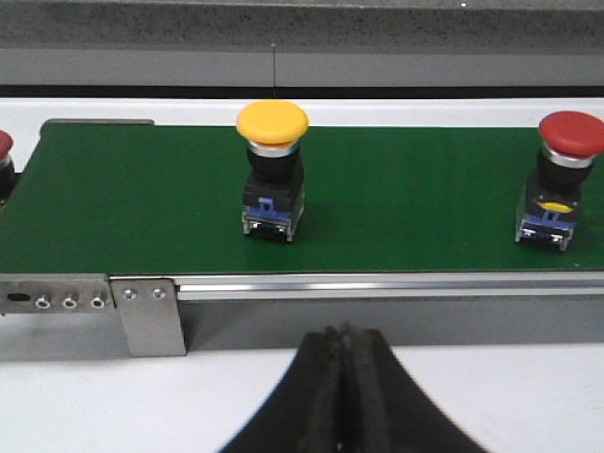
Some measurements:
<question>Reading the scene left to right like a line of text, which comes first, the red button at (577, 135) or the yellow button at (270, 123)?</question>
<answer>The yellow button.</answer>
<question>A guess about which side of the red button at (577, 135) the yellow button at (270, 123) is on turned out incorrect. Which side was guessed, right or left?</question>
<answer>Right.</answer>
